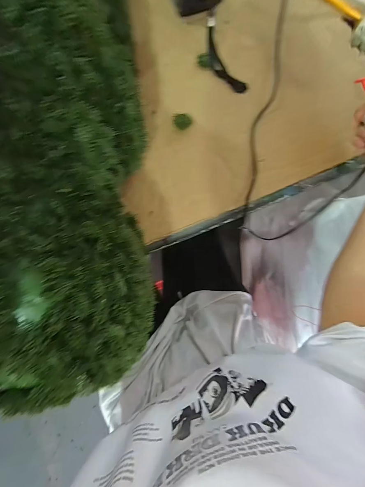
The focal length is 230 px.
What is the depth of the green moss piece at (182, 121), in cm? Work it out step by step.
Endpoints: (172, 121), (192, 121)
Actual size ≈ 3.1 cm
Size in pixels = 192 - 172 = 20 px
Depth = focal length · actual size / size in pixels = 230 · 3.1 / 20 = 35.6 cm
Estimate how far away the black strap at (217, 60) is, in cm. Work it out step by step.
Endpoints: (207, 17), (244, 93)
Actual size ≈ 12.9 cm
Size in pixels = √((244 - 207)² + (93 - 17)²) = 85 px
Depth = focal length · actual size / size in pixels = 230 · 12.9 / 85 = 34.9 cm
